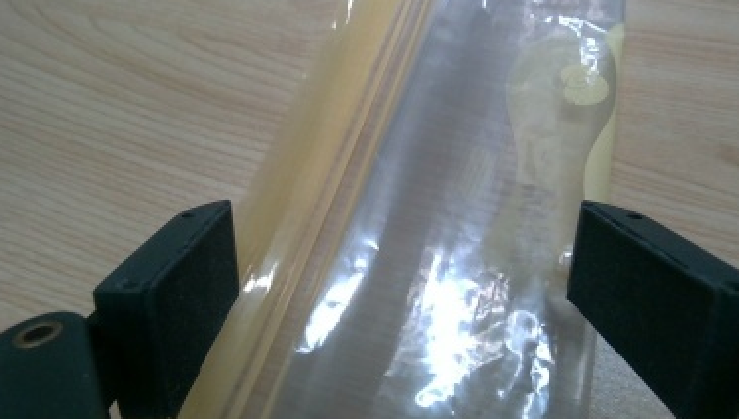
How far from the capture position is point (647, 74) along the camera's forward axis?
0.140m

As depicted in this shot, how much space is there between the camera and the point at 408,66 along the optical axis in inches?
5.43

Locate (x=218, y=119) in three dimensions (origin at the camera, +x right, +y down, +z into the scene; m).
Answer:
(-0.046, -0.028, 0.130)

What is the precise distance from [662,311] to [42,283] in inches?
5.45

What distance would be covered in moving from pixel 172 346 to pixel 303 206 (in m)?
0.056

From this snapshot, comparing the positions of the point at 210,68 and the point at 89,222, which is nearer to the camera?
the point at 89,222

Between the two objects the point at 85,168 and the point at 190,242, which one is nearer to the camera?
the point at 190,242

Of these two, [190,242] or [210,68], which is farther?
[210,68]

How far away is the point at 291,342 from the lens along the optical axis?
0.103 metres

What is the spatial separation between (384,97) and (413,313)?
0.066m

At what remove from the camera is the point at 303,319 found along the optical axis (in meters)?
0.105

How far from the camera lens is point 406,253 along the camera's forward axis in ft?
0.368

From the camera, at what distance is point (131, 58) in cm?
14.0

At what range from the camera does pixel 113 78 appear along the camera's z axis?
13.6 cm

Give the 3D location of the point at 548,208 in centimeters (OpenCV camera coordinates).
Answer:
(4.9, 0.0, 11.8)

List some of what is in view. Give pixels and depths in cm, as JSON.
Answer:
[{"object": "packet", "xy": [459, 208], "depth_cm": 11.8}]

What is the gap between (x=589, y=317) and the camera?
10.4 cm

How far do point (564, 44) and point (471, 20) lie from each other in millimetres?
32
